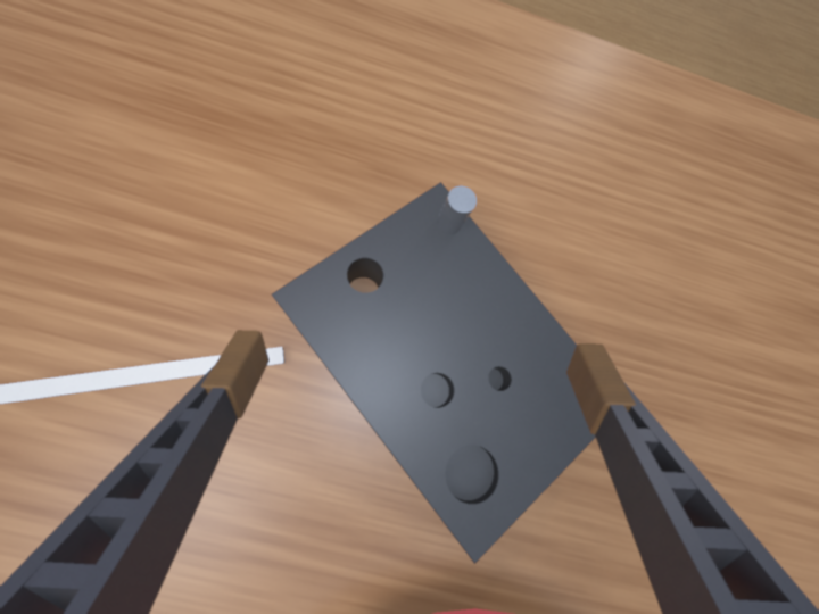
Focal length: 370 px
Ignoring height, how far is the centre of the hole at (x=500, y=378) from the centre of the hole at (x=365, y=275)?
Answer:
around 80 millimeters
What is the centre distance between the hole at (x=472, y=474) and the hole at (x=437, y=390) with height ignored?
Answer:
around 39 millimeters
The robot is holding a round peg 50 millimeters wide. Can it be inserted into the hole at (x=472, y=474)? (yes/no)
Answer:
no
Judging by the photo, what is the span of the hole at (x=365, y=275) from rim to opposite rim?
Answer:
around 17 millimeters
